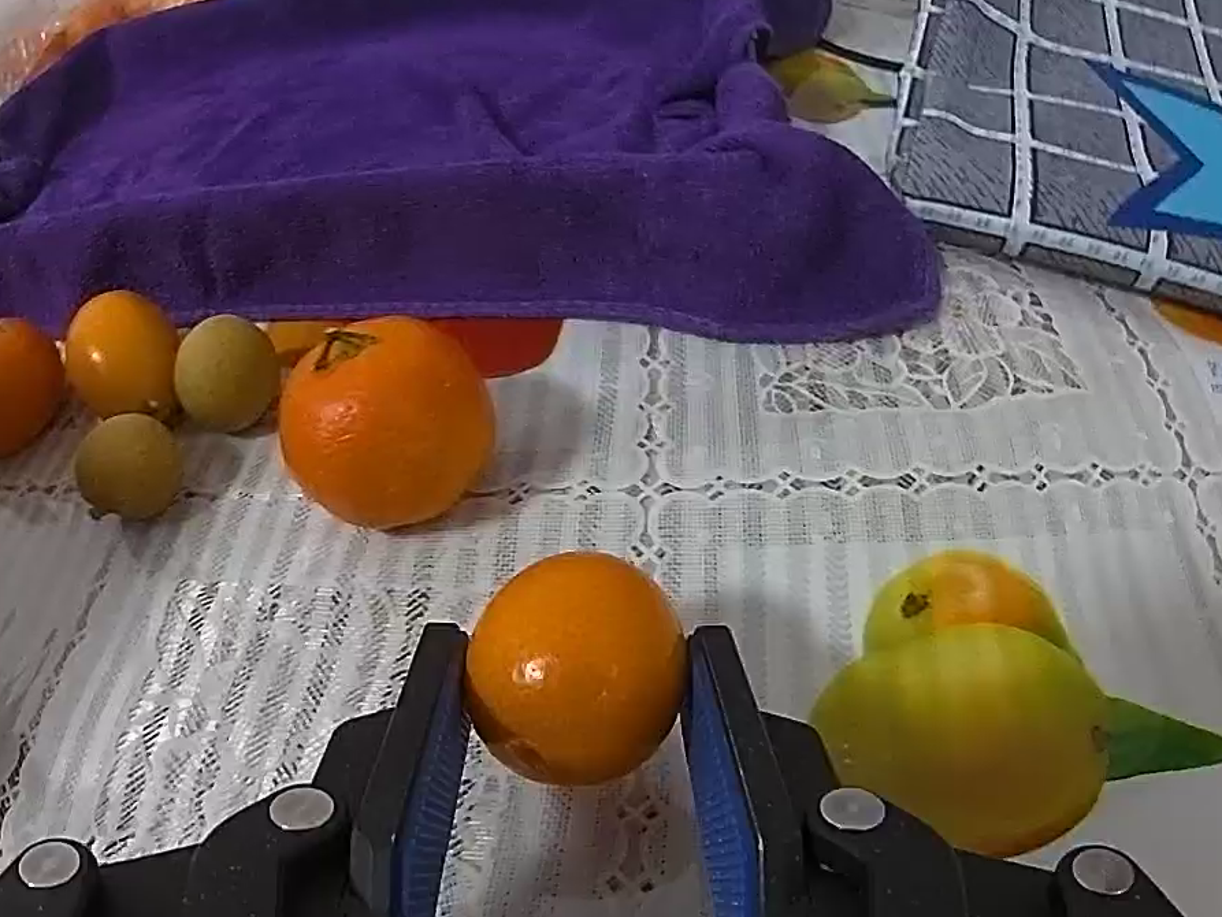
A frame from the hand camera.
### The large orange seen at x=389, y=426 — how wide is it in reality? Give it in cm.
4.1 centimeters

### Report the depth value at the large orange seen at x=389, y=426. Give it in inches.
6.0 inches

